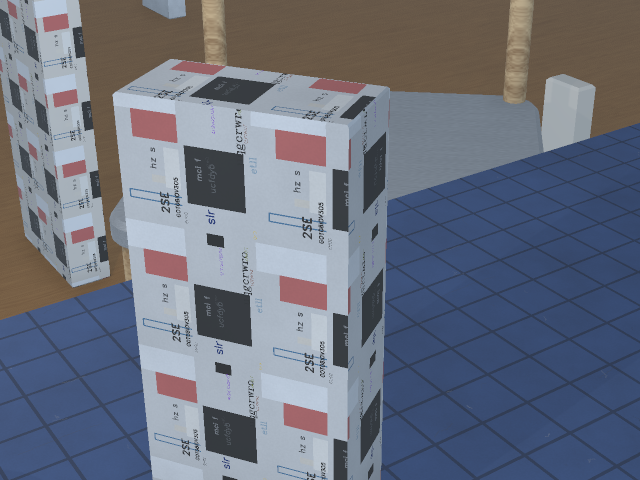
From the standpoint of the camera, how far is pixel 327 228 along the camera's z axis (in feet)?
1.174

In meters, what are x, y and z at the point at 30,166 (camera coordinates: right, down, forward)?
(-0.504, -0.128, 1.861)

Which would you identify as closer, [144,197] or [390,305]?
[144,197]

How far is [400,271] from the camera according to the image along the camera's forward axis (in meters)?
0.636

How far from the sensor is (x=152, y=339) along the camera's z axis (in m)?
0.411

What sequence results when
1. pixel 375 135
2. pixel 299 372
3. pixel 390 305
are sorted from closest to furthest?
pixel 375 135 < pixel 299 372 < pixel 390 305

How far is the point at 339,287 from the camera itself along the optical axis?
14.44 inches

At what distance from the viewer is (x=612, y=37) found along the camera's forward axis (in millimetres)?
3093

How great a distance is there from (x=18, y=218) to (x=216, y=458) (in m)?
1.755

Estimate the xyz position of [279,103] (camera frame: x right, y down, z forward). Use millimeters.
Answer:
(-13, -45, 356)

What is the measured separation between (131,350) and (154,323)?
0.534ft

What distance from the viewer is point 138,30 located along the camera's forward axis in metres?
3.194

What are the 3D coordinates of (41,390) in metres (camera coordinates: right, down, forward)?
(-0.139, 0.075, 0.533)

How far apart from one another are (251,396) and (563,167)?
42.9cm

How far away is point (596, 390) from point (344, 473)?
179 millimetres

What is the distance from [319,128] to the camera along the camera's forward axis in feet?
1.123

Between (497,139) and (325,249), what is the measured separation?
898 mm

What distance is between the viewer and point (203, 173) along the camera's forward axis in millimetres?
368

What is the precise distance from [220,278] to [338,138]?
0.076 meters

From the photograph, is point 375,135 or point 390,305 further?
point 390,305

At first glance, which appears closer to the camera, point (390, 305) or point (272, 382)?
point (272, 382)

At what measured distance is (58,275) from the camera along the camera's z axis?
6.197 ft

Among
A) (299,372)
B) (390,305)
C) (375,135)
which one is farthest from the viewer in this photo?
(390,305)
